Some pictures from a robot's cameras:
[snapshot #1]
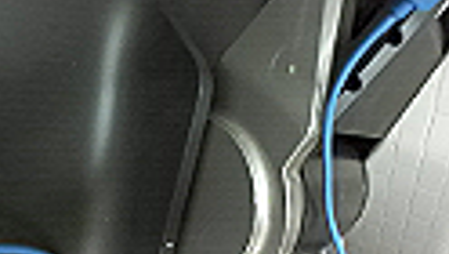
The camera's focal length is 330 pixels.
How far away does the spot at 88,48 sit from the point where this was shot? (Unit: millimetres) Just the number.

174

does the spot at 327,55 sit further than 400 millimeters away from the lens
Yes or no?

No.

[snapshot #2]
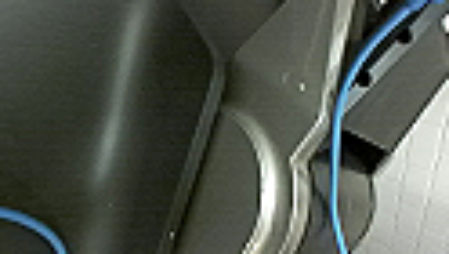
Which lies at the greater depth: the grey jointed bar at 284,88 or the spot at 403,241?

spot at 403,241

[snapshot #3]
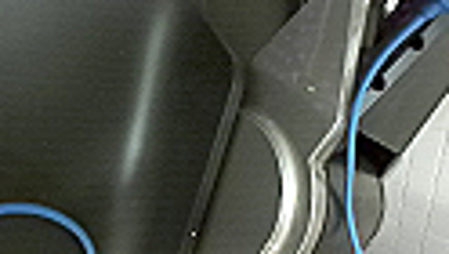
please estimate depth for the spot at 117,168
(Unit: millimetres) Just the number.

188

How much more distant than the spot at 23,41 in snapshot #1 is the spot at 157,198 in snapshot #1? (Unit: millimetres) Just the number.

38

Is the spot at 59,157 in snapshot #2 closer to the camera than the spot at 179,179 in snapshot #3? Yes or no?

Yes.

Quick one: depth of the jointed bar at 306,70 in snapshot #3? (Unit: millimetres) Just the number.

193

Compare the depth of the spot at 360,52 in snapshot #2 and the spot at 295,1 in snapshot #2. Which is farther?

spot at 295,1 in snapshot #2

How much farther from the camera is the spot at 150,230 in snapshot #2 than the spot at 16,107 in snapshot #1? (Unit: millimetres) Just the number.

35

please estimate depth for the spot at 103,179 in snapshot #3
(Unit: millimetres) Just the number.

182

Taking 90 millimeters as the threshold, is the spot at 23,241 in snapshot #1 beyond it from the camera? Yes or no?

Yes.

